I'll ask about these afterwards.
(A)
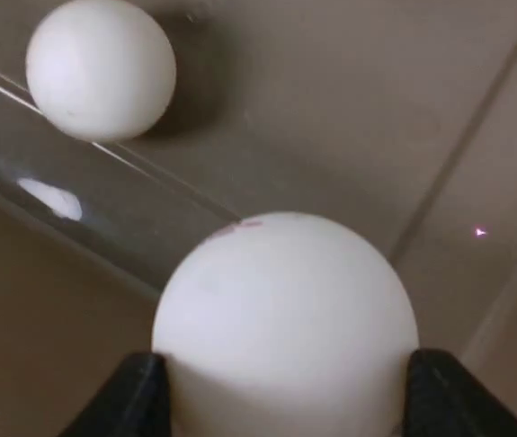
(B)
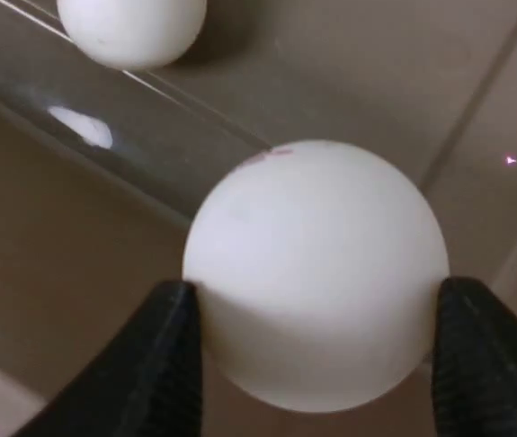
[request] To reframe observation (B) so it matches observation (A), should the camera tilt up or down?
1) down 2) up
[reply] 2) up
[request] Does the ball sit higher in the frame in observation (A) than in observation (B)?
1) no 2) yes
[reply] 1) no
